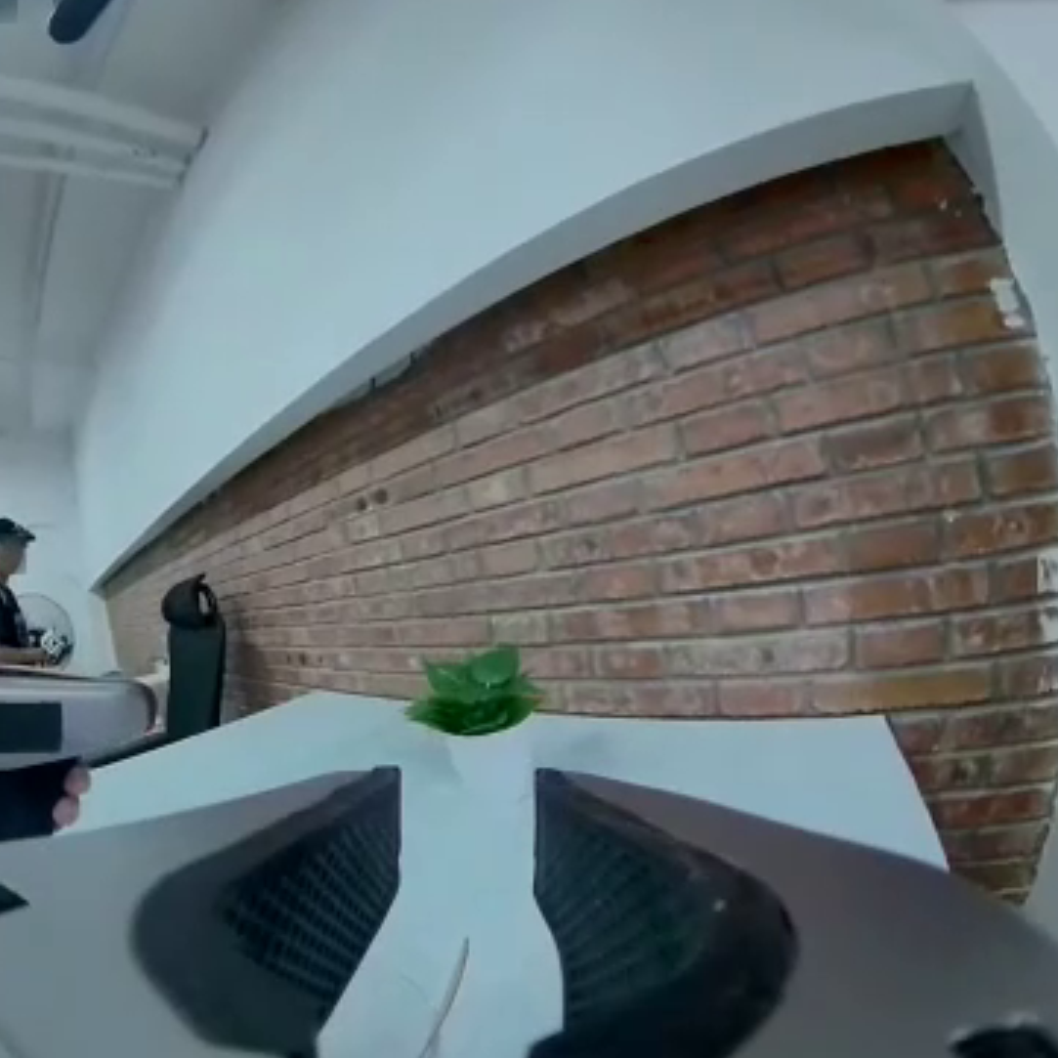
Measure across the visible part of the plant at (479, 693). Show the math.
Real size ≈ 14.5 cm
Edges: (407, 710), (530, 682)
Size in the image = √((530 - 407)² + (710 - 682)²) = 126 px
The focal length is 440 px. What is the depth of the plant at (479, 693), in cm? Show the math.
Depth = focal length · real size / size in the image = 440 · 14.5 / 126 = 50.6 cm
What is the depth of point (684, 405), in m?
0.530
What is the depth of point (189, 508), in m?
1.471
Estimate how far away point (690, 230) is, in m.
0.480
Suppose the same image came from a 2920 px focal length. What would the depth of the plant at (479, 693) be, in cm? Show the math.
Depth = focal length · real size / size in the image = 2920 · 14.5 / 126 = 336.0 cm
